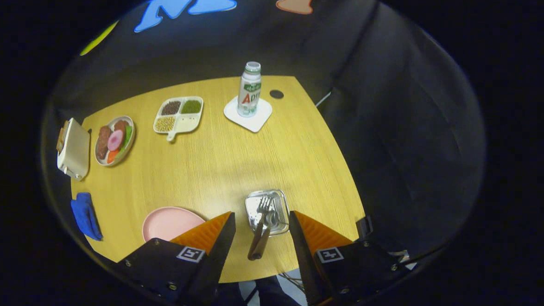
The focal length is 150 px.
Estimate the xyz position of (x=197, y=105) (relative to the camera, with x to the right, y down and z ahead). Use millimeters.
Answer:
(-255, -191, 454)

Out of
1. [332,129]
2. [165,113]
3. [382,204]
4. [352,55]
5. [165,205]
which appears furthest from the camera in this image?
[332,129]

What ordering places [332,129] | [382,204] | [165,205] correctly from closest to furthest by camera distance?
[165,205], [382,204], [332,129]

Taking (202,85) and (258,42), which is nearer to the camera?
(258,42)

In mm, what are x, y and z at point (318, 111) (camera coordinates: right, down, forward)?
(183, -186, 562)

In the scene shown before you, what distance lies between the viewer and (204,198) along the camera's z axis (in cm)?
32.5

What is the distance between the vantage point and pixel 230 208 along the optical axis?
32.8 centimetres

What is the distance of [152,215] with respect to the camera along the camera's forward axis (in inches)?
9.57

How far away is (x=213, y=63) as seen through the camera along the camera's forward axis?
1.520 feet

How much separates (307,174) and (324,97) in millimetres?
636

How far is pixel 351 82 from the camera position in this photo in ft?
1.895

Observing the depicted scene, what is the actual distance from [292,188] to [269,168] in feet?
0.285

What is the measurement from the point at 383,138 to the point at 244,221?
650 mm

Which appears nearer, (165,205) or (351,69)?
(165,205)

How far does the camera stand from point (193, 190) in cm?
32.8

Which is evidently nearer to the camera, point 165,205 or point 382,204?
point 165,205

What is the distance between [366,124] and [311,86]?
1.217ft

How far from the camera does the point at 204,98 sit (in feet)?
1.569

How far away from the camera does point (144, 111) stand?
1.304ft

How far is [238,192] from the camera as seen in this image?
352mm

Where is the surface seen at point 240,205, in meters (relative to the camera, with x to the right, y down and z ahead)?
(-0.074, 0.144, 0.337)

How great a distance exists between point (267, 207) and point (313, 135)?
304 mm

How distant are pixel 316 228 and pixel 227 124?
41.6cm
